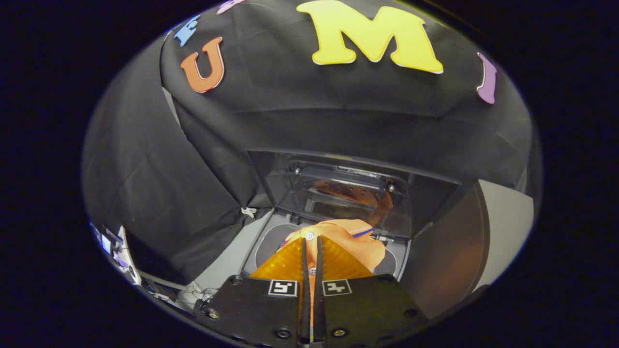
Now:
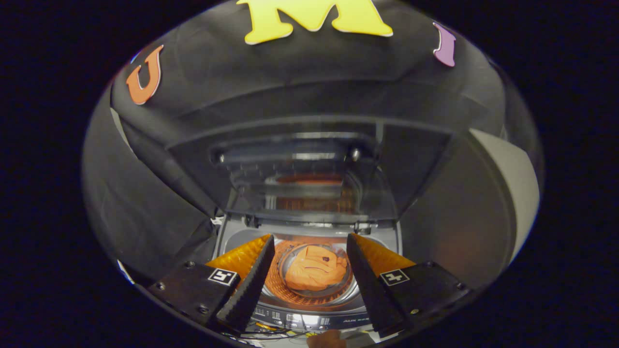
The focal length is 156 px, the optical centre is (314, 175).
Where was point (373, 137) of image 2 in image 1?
[406, 180]
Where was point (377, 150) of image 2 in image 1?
[406, 187]
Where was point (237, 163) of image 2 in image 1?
[304, 176]
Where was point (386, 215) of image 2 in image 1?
[402, 234]
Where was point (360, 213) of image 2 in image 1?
[382, 228]
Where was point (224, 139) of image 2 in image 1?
[302, 160]
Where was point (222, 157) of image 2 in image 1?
[297, 170]
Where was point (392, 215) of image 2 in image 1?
[407, 234]
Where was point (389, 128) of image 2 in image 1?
[417, 176]
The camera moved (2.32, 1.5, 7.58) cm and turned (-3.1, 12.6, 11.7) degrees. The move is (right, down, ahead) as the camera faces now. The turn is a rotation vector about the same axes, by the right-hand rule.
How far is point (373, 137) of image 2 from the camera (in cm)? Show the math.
Same point in image 1: (406, 180)
Lens distortion: too large to triangulate
Estimated depth ≈ 13.0 cm
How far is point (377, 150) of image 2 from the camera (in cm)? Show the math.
Same point in image 1: (406, 187)
Lens distortion: too large to triangulate
Estimated depth ≈ 14.1 cm
